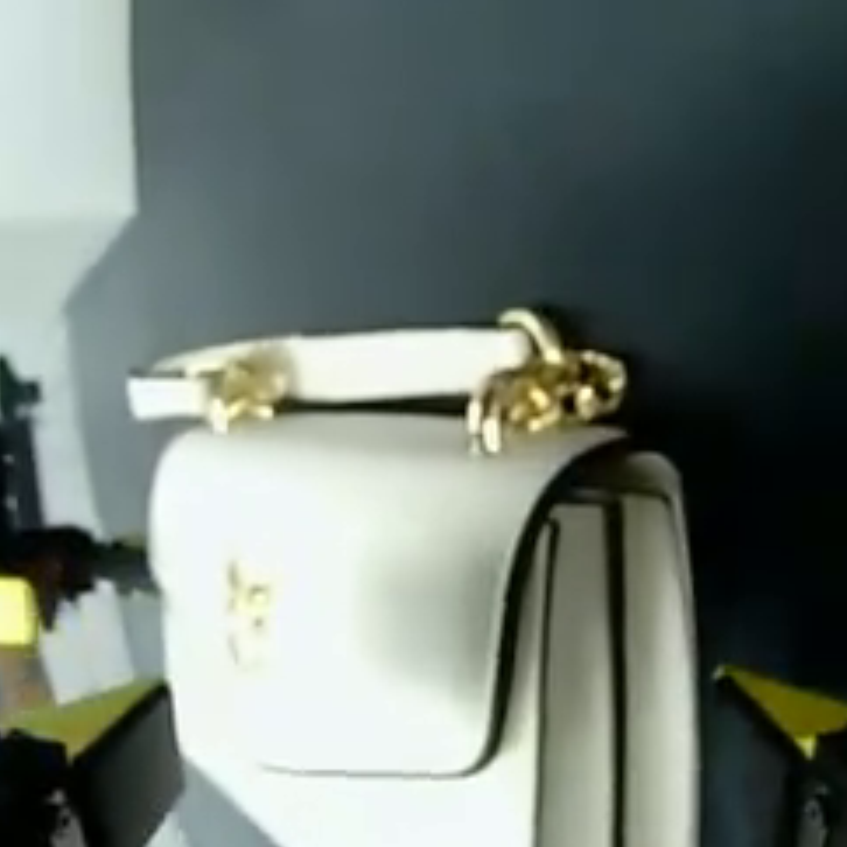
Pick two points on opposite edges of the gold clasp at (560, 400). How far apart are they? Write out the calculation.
Real size ≈ 2.4 cm
Edges: (495, 377), (604, 416)
Size in the image = √((604 - 495)² + (416 - 377)²) = 116 px
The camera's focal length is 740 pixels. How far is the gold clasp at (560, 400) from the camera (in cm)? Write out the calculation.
Distance from the camera = focal length · real size / size in the image = 740 · 2.4 / 116 = 15.3 cm
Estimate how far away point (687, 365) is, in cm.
14.5
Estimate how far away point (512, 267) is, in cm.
18.0
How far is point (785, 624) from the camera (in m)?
0.131
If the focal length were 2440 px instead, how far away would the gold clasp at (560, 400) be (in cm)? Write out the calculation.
Distance from the camera = focal length · real size / size in the image = 2440 · 2.4 / 116 = 50.5 cm
